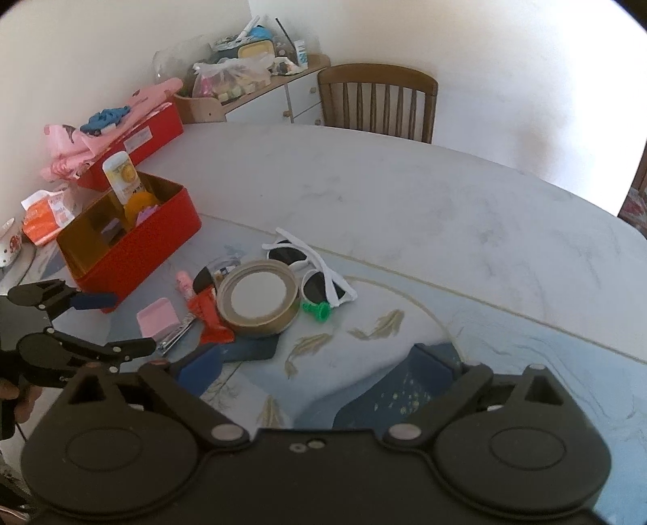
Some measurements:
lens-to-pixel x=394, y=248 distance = 31.2 centimetres.
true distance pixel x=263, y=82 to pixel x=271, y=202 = 61.1 centimetres.
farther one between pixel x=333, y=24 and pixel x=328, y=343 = Pixel x=333, y=24.
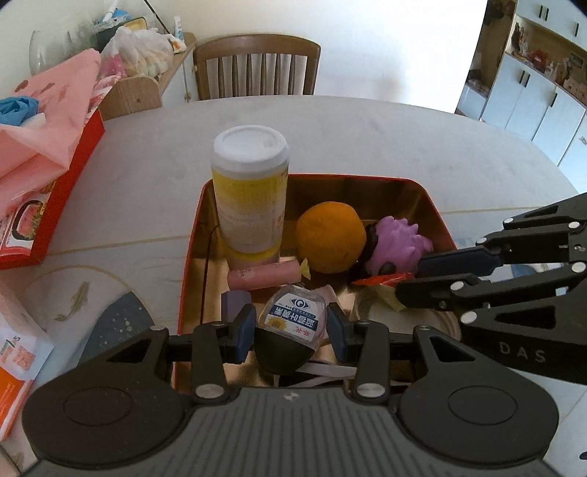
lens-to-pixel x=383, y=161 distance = 33.7 centimetres.
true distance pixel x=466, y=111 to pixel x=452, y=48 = 177.7 centimetres.
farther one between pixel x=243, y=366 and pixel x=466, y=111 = Pixel x=466, y=111.
